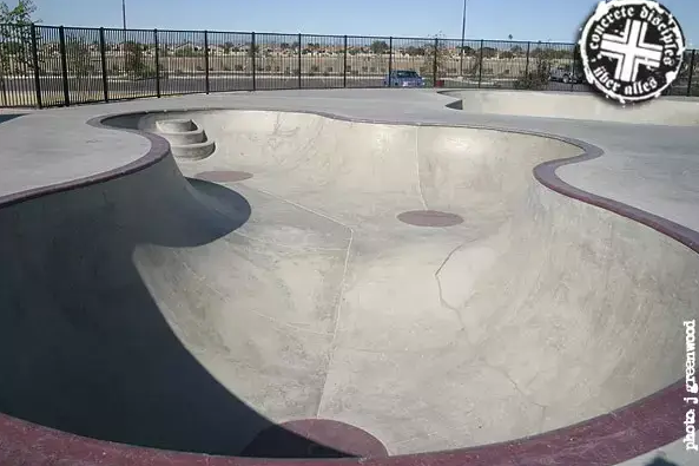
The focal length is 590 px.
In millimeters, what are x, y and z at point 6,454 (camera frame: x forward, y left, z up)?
(2181, 1278, -826)

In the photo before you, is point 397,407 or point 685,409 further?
point 397,407

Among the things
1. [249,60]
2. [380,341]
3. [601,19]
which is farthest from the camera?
[249,60]

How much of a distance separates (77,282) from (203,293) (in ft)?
5.22

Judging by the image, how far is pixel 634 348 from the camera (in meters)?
4.25

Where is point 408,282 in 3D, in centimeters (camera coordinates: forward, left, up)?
(740, -74, -63)

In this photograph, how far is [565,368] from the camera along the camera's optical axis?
193 inches

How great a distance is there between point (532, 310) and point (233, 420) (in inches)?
119

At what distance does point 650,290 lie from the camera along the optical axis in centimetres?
445

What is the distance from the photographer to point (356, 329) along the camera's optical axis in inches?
260

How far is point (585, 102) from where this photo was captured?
19.8 meters

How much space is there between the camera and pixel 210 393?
5.44m

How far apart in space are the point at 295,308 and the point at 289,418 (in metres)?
1.90

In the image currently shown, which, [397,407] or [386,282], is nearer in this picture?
[397,407]

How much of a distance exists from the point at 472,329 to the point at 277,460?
14.8 ft

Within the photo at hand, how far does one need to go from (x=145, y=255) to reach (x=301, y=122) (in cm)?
853

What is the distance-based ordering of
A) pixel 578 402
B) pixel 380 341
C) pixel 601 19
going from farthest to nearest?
pixel 601 19 → pixel 380 341 → pixel 578 402

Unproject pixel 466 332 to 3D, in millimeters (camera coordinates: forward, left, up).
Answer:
(6360, -1266, -1074)

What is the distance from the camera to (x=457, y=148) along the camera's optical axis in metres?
11.5

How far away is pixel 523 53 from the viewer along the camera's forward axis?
42.4 metres

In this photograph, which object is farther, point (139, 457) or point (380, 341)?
point (380, 341)

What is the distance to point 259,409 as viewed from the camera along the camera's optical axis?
5308 millimetres

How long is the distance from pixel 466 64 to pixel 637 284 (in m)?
58.7
